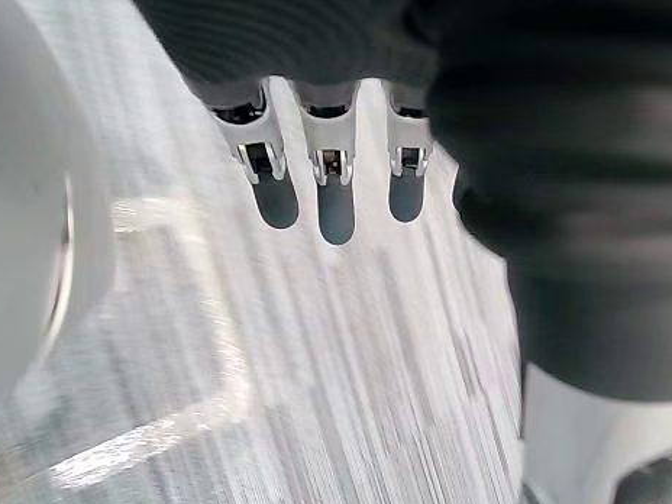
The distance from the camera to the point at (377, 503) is 0.66 meters.
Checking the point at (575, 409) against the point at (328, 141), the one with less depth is the point at (575, 409).
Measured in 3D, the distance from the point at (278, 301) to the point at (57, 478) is 0.31 meters.
